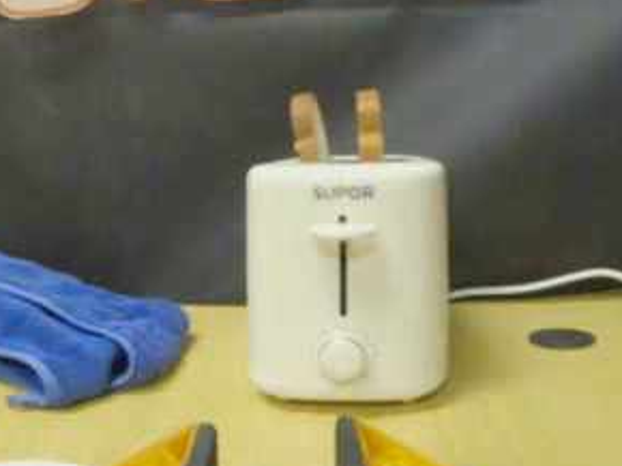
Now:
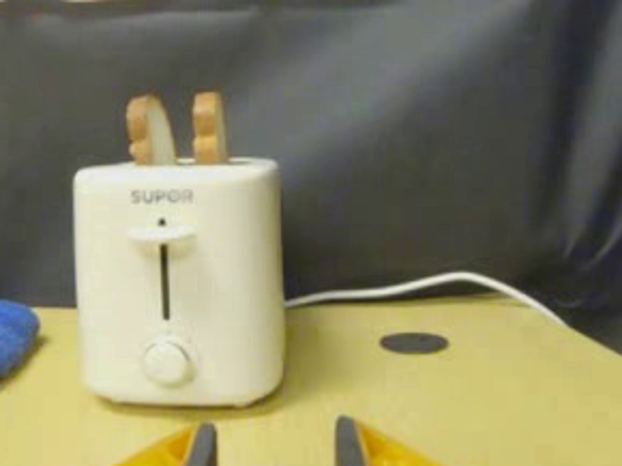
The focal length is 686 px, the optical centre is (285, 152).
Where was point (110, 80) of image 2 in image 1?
[252, 78]
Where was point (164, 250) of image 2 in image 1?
[343, 246]
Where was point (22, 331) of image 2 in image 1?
[174, 329]
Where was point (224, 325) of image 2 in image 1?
[397, 321]
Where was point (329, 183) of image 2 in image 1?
[475, 180]
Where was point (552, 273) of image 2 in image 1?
out of view
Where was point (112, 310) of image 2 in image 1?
[286, 307]
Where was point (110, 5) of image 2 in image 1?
[250, 3]
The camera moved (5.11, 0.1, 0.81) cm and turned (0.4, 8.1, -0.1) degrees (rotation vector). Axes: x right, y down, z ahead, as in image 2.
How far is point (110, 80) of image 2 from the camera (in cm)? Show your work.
In image 1: (252, 78)
Lens distortion: too large to triangulate
Depth: about 71.3 cm
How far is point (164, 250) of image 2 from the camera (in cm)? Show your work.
In image 1: (343, 246)
Lens distortion: too large to triangulate
Depth: about 42.0 cm
